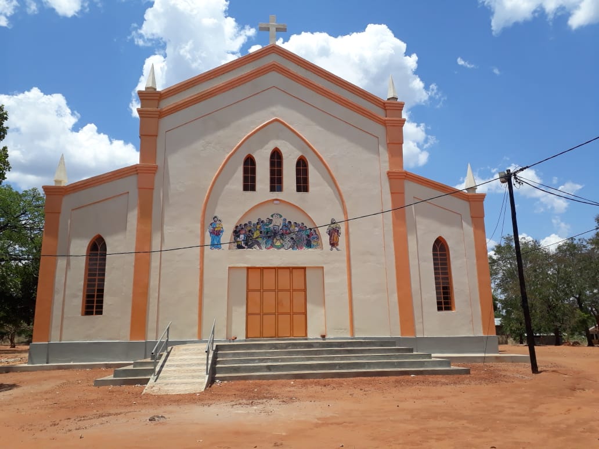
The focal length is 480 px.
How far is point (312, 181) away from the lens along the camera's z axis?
17516mm

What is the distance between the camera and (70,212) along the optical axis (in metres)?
16.2

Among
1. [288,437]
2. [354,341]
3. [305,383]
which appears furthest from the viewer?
[354,341]

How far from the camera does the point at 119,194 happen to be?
1652cm

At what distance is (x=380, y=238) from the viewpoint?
17219mm

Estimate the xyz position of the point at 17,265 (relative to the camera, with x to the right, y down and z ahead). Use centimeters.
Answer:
(-1478, 218, 2505)

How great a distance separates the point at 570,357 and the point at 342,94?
14.4m

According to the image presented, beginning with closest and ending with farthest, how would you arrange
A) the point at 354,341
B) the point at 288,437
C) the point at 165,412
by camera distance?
the point at 288,437
the point at 165,412
the point at 354,341

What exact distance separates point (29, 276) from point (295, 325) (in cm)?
1672

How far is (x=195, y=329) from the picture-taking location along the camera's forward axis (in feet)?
51.8

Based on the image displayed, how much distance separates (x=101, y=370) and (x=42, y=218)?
13968 millimetres

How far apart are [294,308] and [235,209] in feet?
13.3

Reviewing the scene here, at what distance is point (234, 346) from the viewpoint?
1447 centimetres

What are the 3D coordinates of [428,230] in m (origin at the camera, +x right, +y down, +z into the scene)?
(4.71, 0.22, 17.50)

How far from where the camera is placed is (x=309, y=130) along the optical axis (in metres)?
17.9

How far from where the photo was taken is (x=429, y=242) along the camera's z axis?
57.2 ft

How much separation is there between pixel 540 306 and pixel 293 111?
22.8 metres

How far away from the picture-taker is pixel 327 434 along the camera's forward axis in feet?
23.3

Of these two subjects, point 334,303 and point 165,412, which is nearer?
point 165,412

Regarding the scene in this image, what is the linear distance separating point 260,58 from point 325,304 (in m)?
9.64

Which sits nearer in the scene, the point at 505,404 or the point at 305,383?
the point at 505,404

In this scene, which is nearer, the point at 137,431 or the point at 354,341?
the point at 137,431

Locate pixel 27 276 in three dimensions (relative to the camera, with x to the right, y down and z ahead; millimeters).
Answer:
(-14466, 2794, 25406)
